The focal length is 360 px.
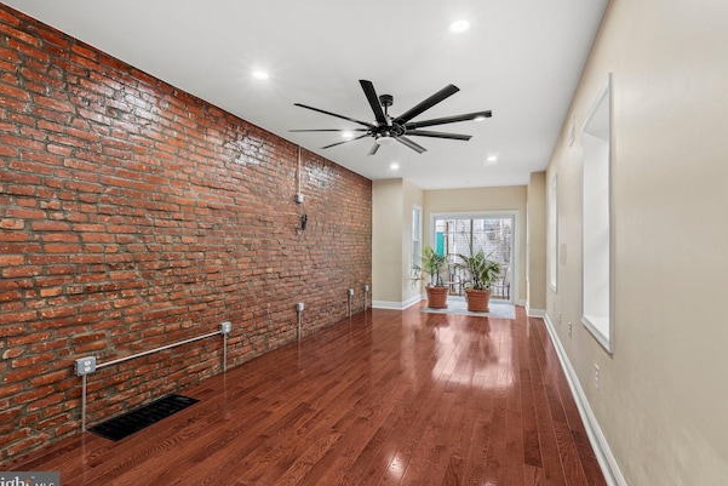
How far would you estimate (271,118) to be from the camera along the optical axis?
3.94 metres

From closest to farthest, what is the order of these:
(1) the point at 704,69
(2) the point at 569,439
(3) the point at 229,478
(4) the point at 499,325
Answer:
1. (1) the point at 704,69
2. (3) the point at 229,478
3. (2) the point at 569,439
4. (4) the point at 499,325

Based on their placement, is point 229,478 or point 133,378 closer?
point 229,478

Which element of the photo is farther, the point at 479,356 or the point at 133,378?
the point at 479,356

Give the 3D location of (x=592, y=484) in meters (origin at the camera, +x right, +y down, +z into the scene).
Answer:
(1.24, 1.30, 1.98)

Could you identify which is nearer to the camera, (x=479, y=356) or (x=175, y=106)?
(x=175, y=106)

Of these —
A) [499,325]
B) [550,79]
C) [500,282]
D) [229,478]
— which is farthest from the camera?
[500,282]

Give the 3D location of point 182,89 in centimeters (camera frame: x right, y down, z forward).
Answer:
(-164, -138, 326)

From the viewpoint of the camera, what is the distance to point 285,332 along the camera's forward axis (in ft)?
15.5

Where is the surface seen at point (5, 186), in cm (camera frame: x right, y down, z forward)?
(-210, -33, 213)

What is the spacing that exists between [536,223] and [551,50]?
14.6ft

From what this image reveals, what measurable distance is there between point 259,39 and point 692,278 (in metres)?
2.68

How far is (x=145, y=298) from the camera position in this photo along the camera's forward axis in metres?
2.92

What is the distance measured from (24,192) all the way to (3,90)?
593 millimetres

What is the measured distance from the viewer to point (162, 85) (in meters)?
3.11

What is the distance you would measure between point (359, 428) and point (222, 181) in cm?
265

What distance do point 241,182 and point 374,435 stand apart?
2.84 meters

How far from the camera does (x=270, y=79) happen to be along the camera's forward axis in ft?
10.1

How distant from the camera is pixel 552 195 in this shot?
5313 mm

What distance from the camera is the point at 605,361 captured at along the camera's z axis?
223cm

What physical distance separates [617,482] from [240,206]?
12.2 ft

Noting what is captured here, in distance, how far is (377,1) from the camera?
209cm

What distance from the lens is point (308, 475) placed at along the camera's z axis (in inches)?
80.6
